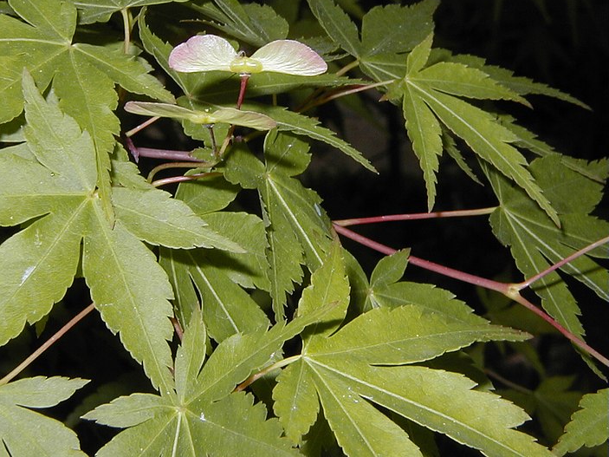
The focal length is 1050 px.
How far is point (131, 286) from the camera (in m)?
0.218
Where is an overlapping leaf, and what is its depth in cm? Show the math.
Position in the image: (284, 209)
Endpoints: (268, 133), (282, 316)
Size in the image = √((282 − 268)² + (316 − 133)²) = 184 px
Real size ≈ 4.4 cm
Depth = focal length × real size ÷ size in the image = 1050 × 4.4 ÷ 184 = 25.1 cm
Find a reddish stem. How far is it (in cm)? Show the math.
Position in the image: (423, 263)
Endpoints: (333, 225), (506, 290)
Size in the image = √((506 − 333)² + (290 − 225)²) = 185 px
Real size ≈ 4.7 cm
Depth = focal length × real size ÷ size in the image = 1050 × 4.7 ÷ 185 = 26.7 cm
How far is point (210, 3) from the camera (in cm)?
27.1
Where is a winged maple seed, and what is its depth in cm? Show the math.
Position in the image: (243, 64)
Endpoints: (169, 55), (327, 64)
Size in the image = √((327 − 169)² + (64 − 55)²) = 158 px
Real size ≈ 3.4 cm
Depth = focal length × real size ÷ size in the image = 1050 × 3.4 ÷ 158 = 22.6 cm
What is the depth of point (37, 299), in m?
0.214
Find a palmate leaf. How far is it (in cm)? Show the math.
Position in the image: (460, 119)
Endpoints: (408, 58), (557, 223)
Size in the image = √((557 − 408)² + (223 − 58)²) = 222 px
Real size ≈ 5.5 cm
Depth = focal length × real size ÷ size in the image = 1050 × 5.5 ÷ 222 = 26.0 cm
